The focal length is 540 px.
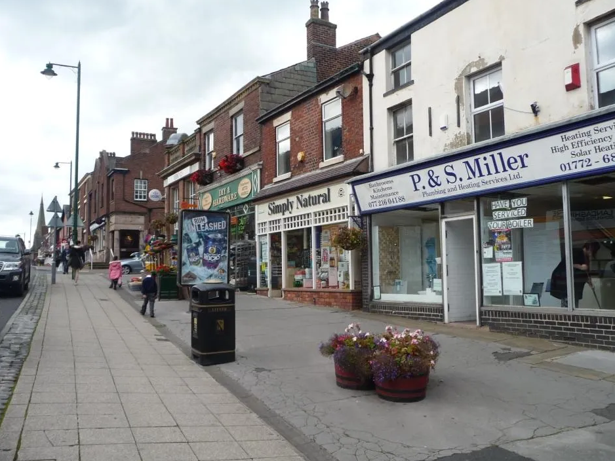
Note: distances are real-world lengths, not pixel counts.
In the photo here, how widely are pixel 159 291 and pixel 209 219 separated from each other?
442 cm

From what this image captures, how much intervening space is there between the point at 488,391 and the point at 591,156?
4635 mm

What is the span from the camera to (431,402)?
6.34 meters

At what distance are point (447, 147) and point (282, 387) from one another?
7.00 m

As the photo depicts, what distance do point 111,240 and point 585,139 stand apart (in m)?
42.7

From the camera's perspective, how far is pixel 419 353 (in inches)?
250

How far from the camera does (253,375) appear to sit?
7909 mm

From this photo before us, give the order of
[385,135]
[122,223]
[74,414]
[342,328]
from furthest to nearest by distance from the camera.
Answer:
1. [122,223]
2. [385,135]
3. [342,328]
4. [74,414]

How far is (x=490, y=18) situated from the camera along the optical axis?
1103 cm

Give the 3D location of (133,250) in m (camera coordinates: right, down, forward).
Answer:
(-14.80, 1.70, 45.61)

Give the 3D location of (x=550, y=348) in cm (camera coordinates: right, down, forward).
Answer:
(399, 194, 886)

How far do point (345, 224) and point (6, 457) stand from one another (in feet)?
37.4

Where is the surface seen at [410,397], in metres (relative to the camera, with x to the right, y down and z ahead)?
(1.21, 1.97, 6.31)

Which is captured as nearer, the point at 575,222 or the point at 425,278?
the point at 575,222

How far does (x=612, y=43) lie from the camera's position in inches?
358

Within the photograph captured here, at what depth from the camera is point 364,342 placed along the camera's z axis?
684 centimetres

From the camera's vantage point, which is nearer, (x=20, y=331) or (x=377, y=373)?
(x=377, y=373)

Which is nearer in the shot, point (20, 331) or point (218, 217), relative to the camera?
point (20, 331)

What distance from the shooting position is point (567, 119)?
9.16m

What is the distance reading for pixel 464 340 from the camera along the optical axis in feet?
31.8

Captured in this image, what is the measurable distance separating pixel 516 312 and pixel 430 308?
2.33 meters

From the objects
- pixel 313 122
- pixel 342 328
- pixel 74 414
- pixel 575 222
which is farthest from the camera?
pixel 313 122

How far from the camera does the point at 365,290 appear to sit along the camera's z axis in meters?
14.2
